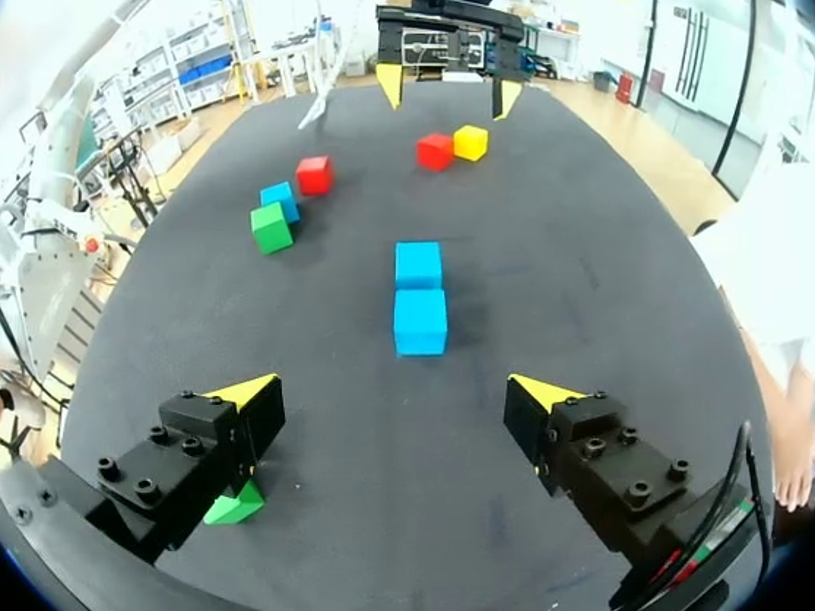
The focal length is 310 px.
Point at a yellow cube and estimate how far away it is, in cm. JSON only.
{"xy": [472, 139], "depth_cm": 32.5}
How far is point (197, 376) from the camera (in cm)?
17.9
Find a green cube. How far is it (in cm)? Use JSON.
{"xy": [268, 222], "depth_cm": 24.0}
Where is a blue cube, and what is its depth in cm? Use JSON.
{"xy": [419, 315], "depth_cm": 17.5}
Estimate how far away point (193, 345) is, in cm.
19.6
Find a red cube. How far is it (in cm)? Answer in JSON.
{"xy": [316, 171], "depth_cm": 29.1}
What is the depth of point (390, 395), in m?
0.174
